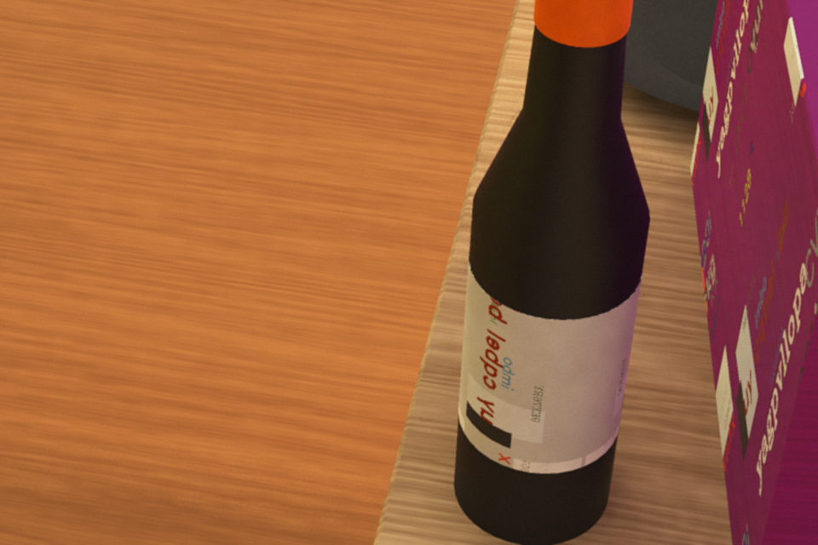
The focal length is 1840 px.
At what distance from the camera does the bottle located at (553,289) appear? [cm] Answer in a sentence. I'd say 60.5 cm.
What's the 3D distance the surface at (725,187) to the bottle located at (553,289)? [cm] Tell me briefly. 17.5 cm or so.
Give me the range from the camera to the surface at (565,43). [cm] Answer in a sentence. The camera is 56.1 cm from the surface at (565,43).
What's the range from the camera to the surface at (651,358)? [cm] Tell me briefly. Somewhere near 76.8 cm.
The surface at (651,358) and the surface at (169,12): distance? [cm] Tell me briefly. About 154.5 cm.
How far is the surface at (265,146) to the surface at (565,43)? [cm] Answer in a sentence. The distance is about 148.1 cm.
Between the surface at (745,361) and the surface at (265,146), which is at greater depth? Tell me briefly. The surface at (265,146), I'd say.
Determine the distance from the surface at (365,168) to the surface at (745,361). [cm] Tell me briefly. Roughly 133.7 cm.
